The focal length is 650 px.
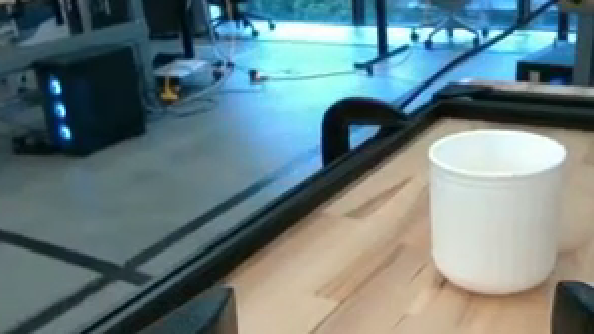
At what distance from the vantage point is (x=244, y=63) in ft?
16.410

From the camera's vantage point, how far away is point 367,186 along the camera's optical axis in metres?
0.625

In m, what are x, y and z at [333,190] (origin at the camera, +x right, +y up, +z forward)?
(0.035, -0.022, 0.613)

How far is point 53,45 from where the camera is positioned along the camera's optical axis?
3487 millimetres

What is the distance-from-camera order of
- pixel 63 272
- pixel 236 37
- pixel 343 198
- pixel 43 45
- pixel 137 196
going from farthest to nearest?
pixel 236 37, pixel 43 45, pixel 137 196, pixel 63 272, pixel 343 198

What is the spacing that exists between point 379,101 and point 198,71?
12.350ft

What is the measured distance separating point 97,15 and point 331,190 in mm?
3630

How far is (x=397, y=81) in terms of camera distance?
4.124 m

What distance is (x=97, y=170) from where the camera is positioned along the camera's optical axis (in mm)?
3179

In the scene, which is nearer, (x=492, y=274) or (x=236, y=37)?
(x=492, y=274)

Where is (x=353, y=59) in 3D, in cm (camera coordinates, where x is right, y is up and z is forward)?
(41.6, 77.9, 478.1)

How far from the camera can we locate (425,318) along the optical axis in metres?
0.408

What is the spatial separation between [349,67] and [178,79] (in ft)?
3.931

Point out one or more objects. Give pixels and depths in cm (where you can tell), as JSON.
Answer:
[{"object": "black frame rail", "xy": [282, 194]}, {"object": "white mug", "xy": [498, 210], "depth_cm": 39.1}]

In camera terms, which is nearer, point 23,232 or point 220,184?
point 23,232

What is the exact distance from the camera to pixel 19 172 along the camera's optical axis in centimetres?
322.6

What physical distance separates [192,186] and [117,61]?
1022 mm

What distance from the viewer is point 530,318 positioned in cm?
39.7
